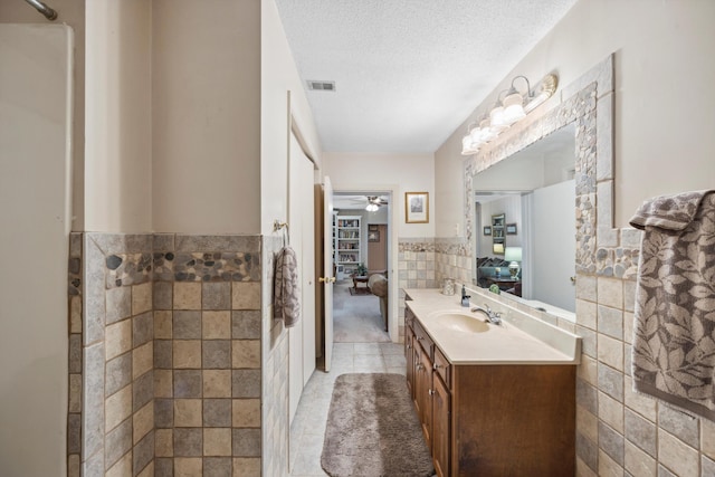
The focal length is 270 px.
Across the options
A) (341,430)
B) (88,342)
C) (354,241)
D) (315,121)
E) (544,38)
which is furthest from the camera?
(354,241)

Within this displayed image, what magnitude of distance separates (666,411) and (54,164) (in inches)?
79.7

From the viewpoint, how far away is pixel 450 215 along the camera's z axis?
9.77 feet

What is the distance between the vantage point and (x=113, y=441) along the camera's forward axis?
86cm

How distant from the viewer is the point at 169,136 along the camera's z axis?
103 centimetres

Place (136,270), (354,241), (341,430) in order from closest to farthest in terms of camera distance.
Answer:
(136,270) < (341,430) < (354,241)

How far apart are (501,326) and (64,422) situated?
2.06 m

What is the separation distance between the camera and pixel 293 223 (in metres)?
1.69

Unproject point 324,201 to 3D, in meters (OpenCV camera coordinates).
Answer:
(-0.33, -0.37, 2.74)

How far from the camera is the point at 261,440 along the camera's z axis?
3.31 feet

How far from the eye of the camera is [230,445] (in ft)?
3.31

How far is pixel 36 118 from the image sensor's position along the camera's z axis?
78cm

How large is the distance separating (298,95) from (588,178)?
5.61 feet

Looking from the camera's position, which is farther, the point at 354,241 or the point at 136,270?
the point at 354,241

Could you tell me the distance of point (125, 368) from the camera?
2.93 ft

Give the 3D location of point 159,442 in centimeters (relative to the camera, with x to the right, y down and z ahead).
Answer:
(-74, 76, 102)

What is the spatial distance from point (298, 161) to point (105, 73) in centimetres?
122

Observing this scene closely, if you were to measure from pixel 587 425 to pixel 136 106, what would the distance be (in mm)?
2229

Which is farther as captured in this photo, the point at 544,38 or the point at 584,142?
the point at 544,38

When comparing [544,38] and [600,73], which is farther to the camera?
[544,38]

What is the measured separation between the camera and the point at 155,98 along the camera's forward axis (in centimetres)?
104

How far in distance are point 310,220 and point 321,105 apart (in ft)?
3.21

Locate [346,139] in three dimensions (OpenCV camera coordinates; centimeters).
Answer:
(-12, -111, 307)
